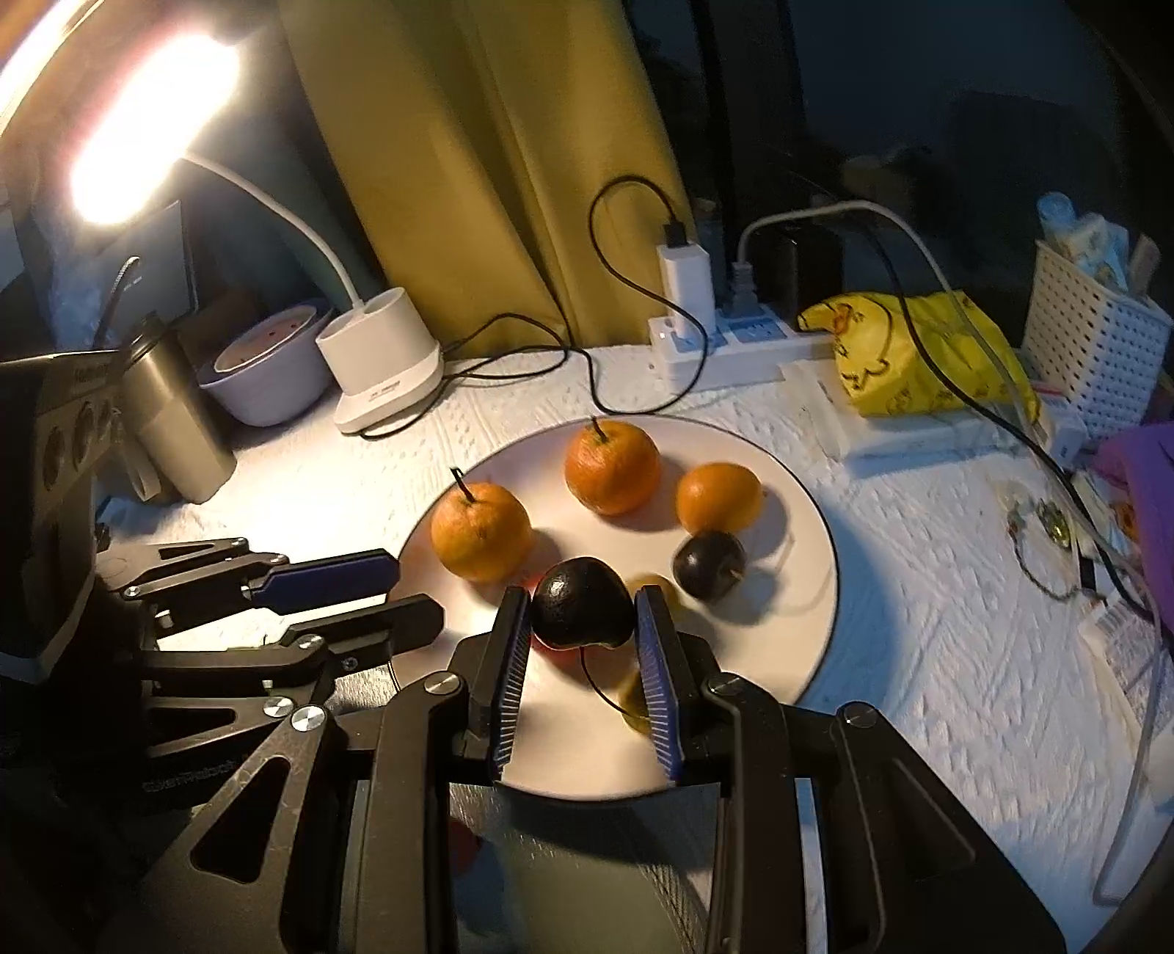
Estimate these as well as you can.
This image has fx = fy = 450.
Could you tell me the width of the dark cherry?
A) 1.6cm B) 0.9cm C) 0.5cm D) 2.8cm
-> D)
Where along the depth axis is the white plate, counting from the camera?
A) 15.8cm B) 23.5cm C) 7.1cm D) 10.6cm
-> A)
